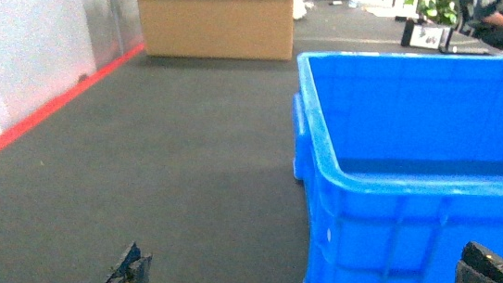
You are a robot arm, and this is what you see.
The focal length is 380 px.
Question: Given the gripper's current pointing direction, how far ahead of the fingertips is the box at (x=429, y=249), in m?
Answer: 0.118 meters.

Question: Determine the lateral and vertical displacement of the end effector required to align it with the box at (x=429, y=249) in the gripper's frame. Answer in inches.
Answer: Right: 4.0 inches, then down: 4.1 inches.

